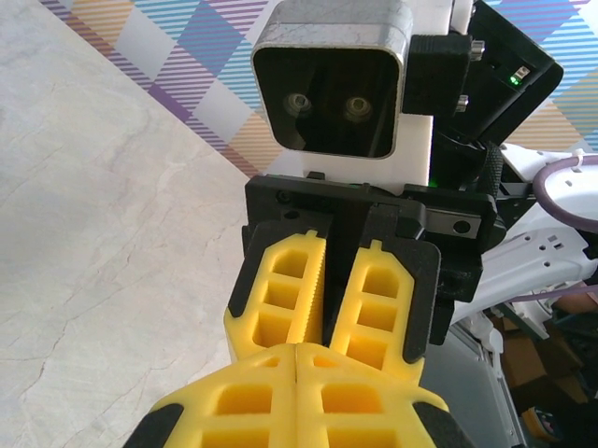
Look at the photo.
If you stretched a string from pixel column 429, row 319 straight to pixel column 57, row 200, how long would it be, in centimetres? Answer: 41 centimetres
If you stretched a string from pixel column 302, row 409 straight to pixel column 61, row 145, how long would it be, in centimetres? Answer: 49 centimetres
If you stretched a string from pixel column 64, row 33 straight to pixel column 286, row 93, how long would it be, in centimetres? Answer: 64 centimetres
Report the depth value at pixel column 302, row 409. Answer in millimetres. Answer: 61 millimetres
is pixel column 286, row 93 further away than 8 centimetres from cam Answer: yes
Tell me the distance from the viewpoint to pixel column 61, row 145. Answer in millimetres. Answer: 436 millimetres
